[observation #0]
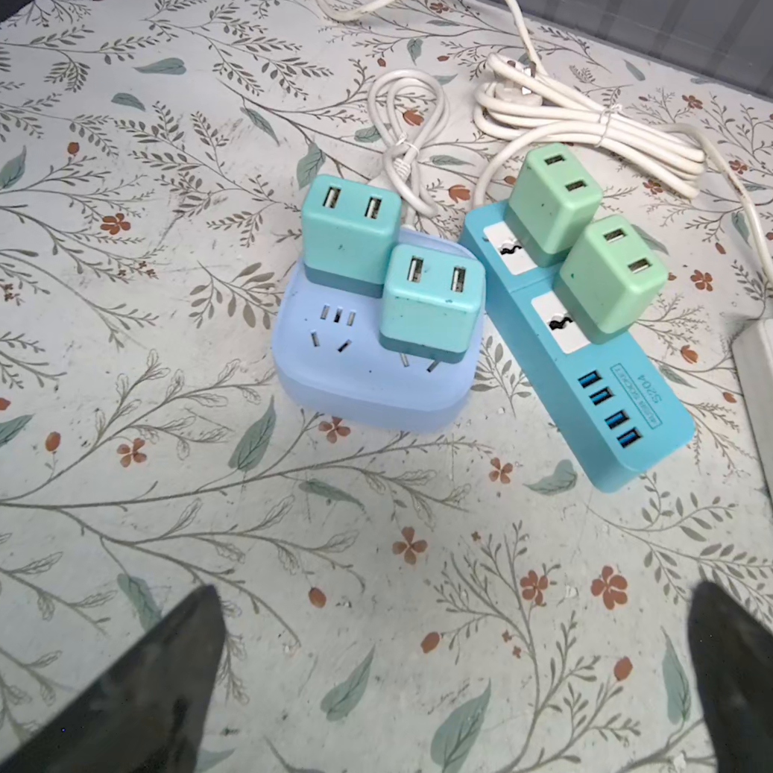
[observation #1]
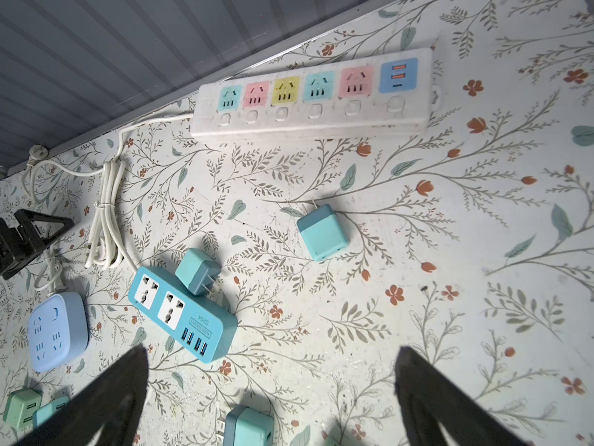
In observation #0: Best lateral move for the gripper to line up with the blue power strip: right.
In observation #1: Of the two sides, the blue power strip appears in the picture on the left.
